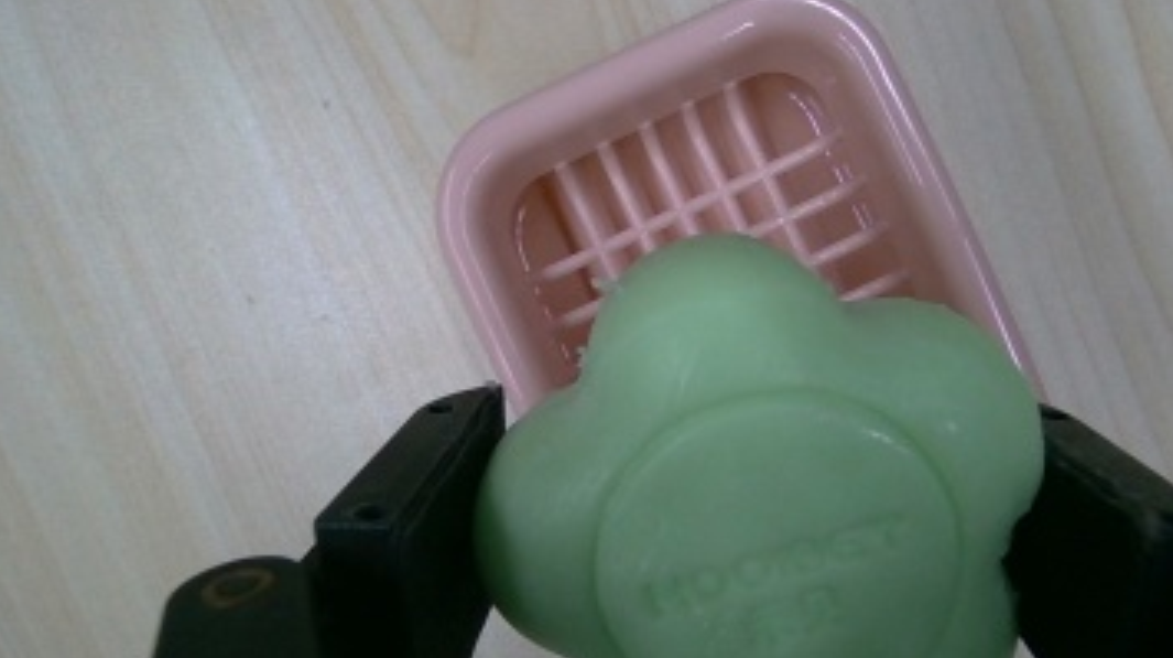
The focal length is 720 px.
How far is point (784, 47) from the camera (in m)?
0.124
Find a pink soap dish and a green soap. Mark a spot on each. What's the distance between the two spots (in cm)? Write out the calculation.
Pink soap dish: pixel (745, 127), depth: about 13.6 cm
Green soap: pixel (755, 500), depth: about 6.7 cm
Gap across the image: about 6.0 cm
Depth gap = 13.6 - 6.7 = 6.9 cm
Distance = sqrt(gap across the image^2 + depth gap^2) = sqrt(6.0^2 + 6.9^2) = 9.1 cm
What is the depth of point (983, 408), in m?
0.070
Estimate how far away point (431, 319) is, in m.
0.156
